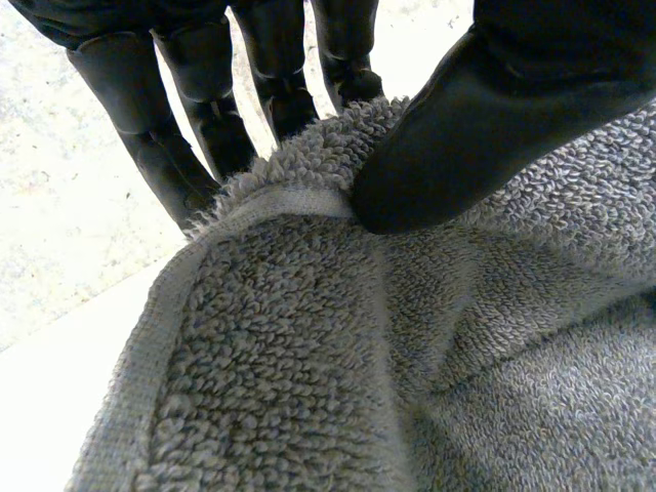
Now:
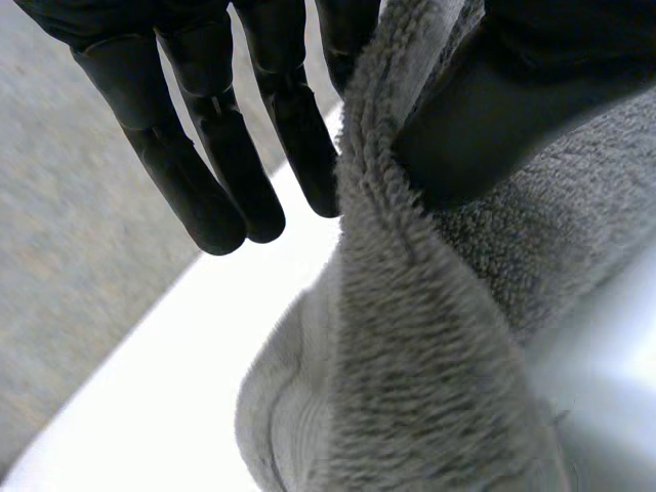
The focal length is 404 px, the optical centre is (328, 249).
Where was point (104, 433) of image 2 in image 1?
[30, 391]
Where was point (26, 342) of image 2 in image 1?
out of view
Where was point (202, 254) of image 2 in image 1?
hidden
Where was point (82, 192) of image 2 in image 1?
[97, 143]
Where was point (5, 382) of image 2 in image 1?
out of view
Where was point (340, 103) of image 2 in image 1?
hidden
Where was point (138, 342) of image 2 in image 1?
[102, 309]
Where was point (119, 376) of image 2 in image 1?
[69, 337]
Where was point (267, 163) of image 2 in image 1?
hidden
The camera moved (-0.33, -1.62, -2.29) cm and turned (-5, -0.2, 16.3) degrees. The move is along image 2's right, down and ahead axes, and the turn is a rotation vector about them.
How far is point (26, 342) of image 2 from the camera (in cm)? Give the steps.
Match in image 1: out of view, so can't triangulate
Depth ≈ 53.1 cm
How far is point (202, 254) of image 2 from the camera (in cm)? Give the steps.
Match in image 1: hidden, so can't triangulate
Depth ≈ 61.7 cm
